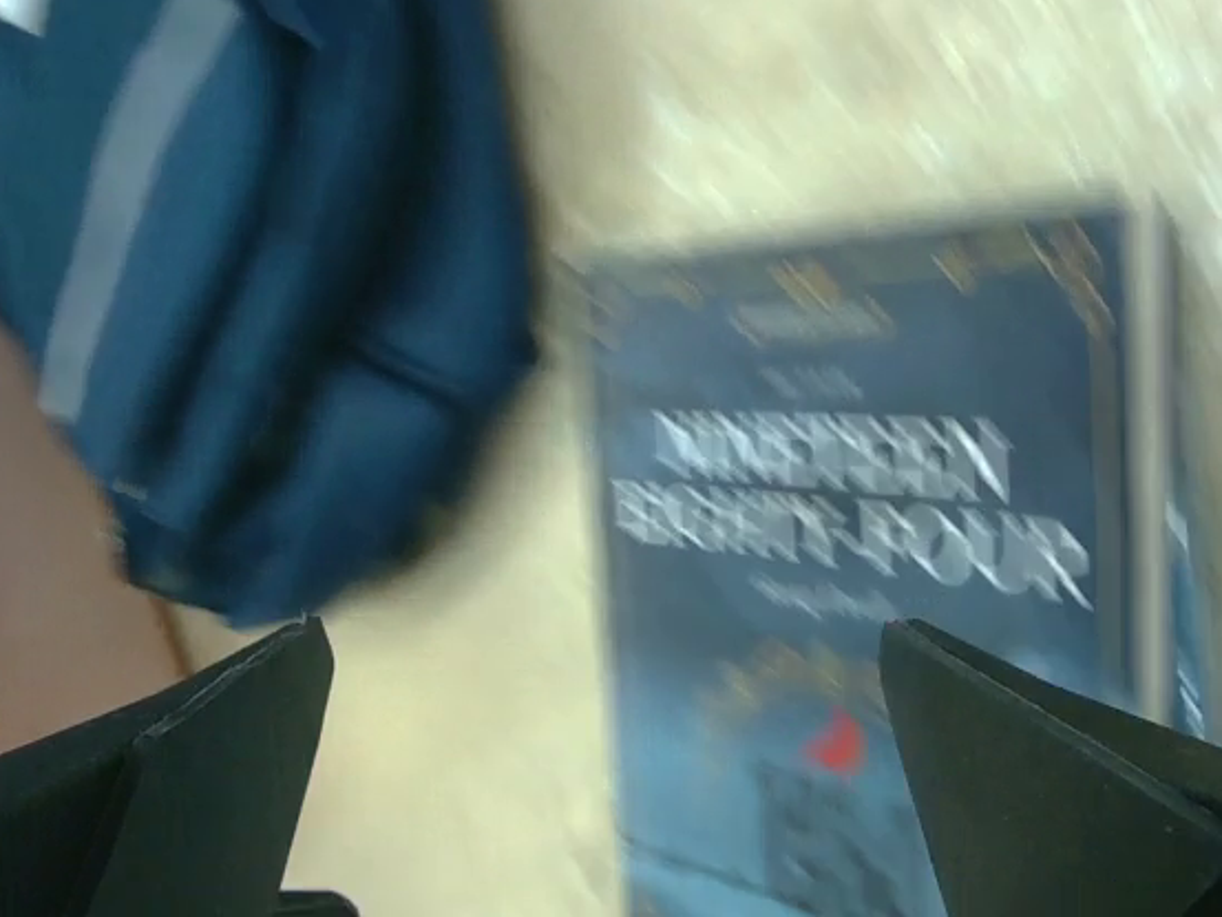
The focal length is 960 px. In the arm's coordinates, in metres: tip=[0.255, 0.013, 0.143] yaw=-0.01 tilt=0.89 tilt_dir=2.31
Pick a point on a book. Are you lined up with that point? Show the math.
Book: pixel (882, 520)
Where the gripper would land if it went straight down: (867, 517)
Gap right in the image ≈ 0.003 m
Gap up in the image ≈ 0.000 m
Image right, in the arm's axes = (cos(yaw), sin(yaw)) = (cos(-0.01), sin(-0.01)) = (1.000, -0.010)
Image up, in the arm's axes = (-sin(yaw), cos(yaw)) = (0.010, 1.000)
Move = gap right · image right + gap up · image up = 0.003 · (1.000, -0.010) + 0.000 · (0.010, 1.000) = (0.003, 0.000) m
Target = tip + move = (0.255, 0.013) + (0.003, 0.000) = (0.258, 0.013) m
Length of the move = √(0.003² + 0.000²) = 0.003 m
Lined up (within 0.02 m)? 0.003 < 0.02, so yes
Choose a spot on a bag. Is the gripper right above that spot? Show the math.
Bag: pixel (264, 233)
Where the gripper would land if it went straight down: (867, 517)
Gap right in the image ≈ -0.183 m
Gap up in the image ≈ 0.068 m
Image right, in the arm's axes = (cos(yaw), sin(yaw)) = (cos(-0.01), sin(-0.01)) = (1.000, -0.010)
Image up, in the arm's axes = (-sin(yaw), cos(yaw)) = (0.010, 1.000)
Move = gap right · image right + gap up · image up = -0.183 · (1.000, -0.010) + 0.068 · (0.010, 1.000) = (-0.182, 0.070) m
Target = tip + move = (0.255, 0.013) + (-0.182, 0.070) = (0.073, 0.083) m
Length of the move = √((-0.182)² + 0.070²) = 0.195 m
Lined up (within 0.02 m)? 0.195 ≥ 0.02, so no
